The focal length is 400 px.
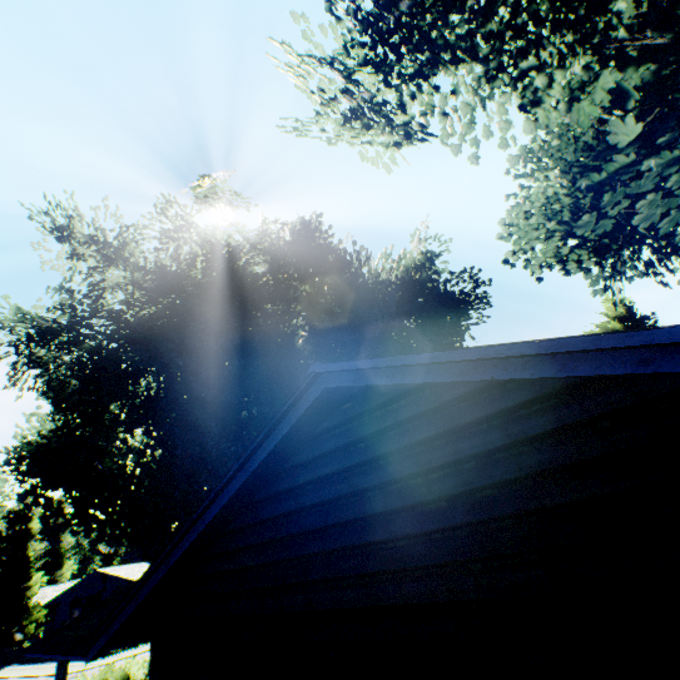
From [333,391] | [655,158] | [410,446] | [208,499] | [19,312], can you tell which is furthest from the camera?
[19,312]

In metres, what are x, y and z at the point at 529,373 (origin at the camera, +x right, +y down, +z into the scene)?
(1.15, 0.21, 2.39)

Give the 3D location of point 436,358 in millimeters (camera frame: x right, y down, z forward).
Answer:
(681, 133, 2798)

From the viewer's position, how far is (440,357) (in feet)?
9.11

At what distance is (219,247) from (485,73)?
1646 cm

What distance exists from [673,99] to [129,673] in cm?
2908

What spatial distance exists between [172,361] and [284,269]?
8114mm

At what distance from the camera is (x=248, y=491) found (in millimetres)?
4902

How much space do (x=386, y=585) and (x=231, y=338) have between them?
17855 mm

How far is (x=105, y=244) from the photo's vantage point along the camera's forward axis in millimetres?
19176

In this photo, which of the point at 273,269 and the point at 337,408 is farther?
the point at 273,269

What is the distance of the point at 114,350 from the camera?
17.7 metres

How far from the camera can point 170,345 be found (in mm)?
18470

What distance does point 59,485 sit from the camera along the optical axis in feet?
54.0

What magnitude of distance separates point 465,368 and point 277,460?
2739 mm

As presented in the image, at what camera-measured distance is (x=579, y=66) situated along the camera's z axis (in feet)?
30.3

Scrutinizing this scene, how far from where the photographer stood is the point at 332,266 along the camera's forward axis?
2143cm

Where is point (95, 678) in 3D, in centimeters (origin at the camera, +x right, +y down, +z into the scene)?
(-1047, 1454, 1826)

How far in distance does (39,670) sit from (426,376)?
45.6 m

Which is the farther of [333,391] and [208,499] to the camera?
[208,499]

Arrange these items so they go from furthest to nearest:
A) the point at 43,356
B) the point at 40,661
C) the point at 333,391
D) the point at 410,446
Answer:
the point at 40,661 > the point at 43,356 > the point at 333,391 > the point at 410,446

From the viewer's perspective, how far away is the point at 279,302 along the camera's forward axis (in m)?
21.2

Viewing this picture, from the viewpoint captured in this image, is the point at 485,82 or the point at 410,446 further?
the point at 485,82
